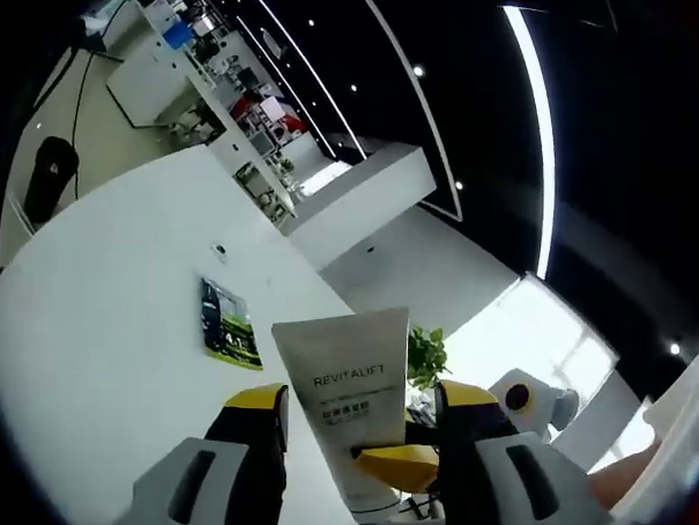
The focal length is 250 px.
Q: Looking at this photo, what's the depth of the spot at (562, 298)? Tell me briefly.
A: About 2.06 m.
Q: Ranking the green packet at (230, 326) and the spot at (361, 146) by distance from the camera, which comes out farther? Tell me briefly.
A: The spot at (361, 146) lies farther out.
Q: Check the photo: how much farther is the spot at (527, 211) than the white tube at (344, 400)? Tell me briefly.
A: Around 2.08 m deeper.
Q: What's the camera's distance to the spot at (272, 139)? Tell me briefly.
A: Looks like 3.69 m.
Q: need distance the white tube at (344, 400) to the green packet at (230, 326)
Tell me briefly.
A: I get 0.32 m.
Q: What's the range from the camera to the spot at (296, 146)? Tell me briefly.
A: Depth: 4.96 m.
Q: What is the depth value of the spot at (297, 310)? Tell me briefly.
A: 0.69 m or so.
